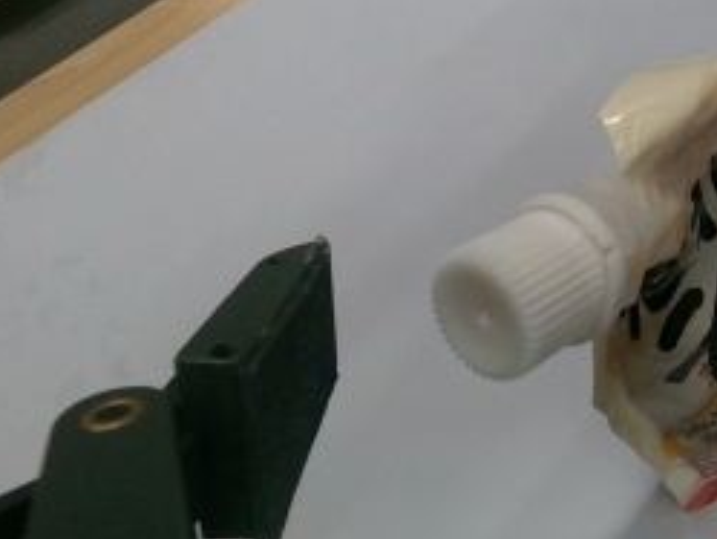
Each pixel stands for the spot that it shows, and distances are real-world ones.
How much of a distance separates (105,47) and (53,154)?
116 millimetres

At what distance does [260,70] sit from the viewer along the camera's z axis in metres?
0.349

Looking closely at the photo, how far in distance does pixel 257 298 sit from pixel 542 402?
15.5 cm

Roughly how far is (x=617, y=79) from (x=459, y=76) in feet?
0.255

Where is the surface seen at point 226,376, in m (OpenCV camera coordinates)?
(-0.014, 0.012, 0.072)

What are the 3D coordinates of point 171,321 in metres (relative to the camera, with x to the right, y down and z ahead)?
(-0.076, 0.021, 0.275)

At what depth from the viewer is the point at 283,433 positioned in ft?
0.269

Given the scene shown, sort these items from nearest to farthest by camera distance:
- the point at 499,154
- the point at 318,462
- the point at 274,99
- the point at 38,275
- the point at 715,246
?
the point at 715,246 < the point at 318,462 < the point at 499,154 < the point at 38,275 < the point at 274,99

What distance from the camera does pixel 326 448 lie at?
0.227 meters

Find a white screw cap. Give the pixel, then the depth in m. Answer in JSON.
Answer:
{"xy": [525, 283], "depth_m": 0.075}

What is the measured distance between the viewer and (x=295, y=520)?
0.218m

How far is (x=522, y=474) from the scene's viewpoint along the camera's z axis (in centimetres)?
20.3

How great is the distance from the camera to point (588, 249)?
77mm

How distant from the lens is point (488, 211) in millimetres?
261

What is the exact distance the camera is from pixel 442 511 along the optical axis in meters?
0.205

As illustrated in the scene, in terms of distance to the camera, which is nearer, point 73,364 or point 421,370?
point 421,370

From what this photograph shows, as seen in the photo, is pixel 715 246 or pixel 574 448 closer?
pixel 715 246

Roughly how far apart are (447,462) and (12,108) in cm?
35.9
